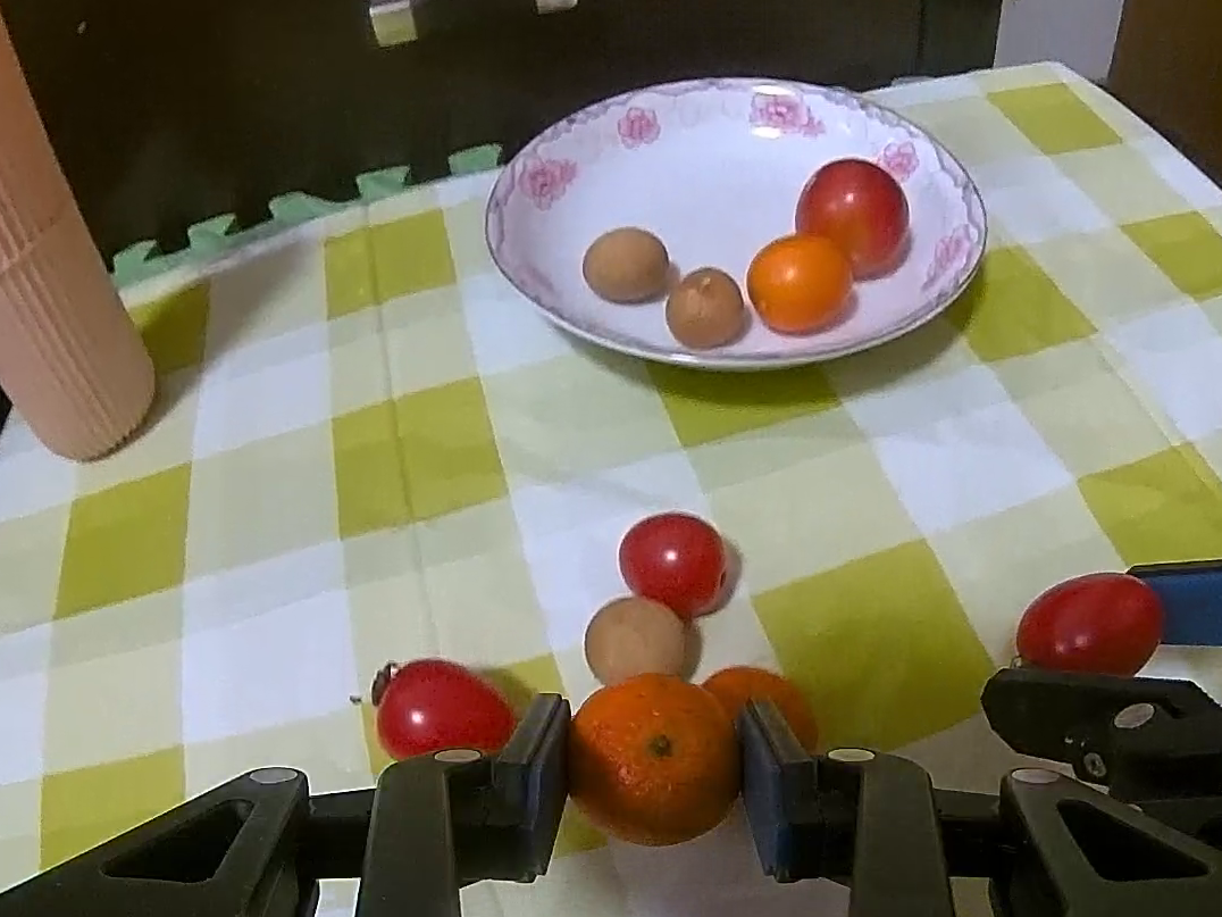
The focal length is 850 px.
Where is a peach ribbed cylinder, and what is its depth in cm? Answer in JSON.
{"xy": [78, 361], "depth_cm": 24.5}
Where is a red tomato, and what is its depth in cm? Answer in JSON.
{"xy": [1094, 624], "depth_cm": 15.6}
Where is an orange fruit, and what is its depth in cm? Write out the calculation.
Pixel: (652, 747)
Opposite edges: (653, 674), (653, 844)
Apparent size = 844 − 674 = 170 px
Physical size ≈ 3.0 cm
Depth = focal length × physical size ÷ apparent size = 850 × 3.0 ÷ 170 = 15.0 cm
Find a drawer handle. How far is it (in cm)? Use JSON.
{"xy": [450, 2], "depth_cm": 30.6}
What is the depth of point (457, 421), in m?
0.279
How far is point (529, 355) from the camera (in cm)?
29.5
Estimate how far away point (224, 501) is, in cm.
26.2
